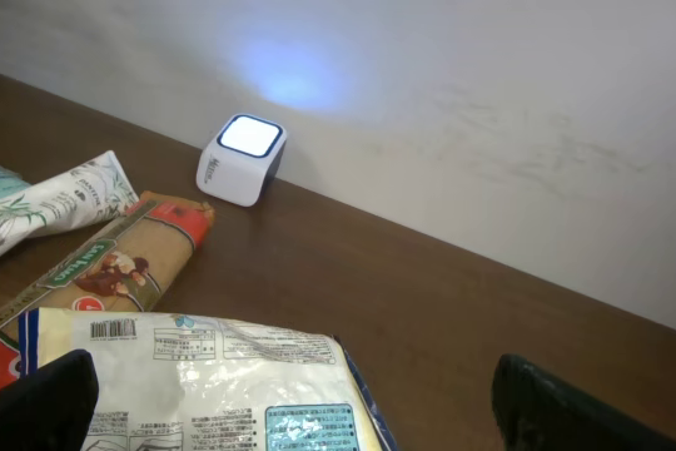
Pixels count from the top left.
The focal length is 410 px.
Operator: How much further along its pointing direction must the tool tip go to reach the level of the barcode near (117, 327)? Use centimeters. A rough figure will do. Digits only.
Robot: 13
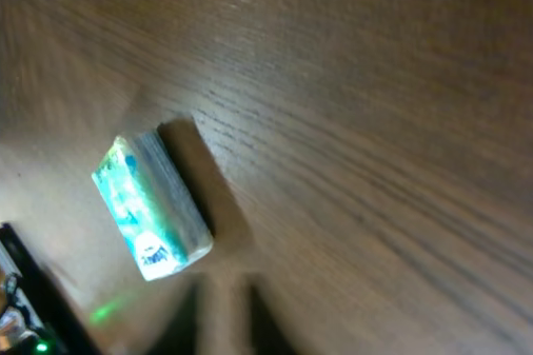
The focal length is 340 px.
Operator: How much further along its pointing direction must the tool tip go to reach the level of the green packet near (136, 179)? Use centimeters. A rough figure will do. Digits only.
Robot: 9
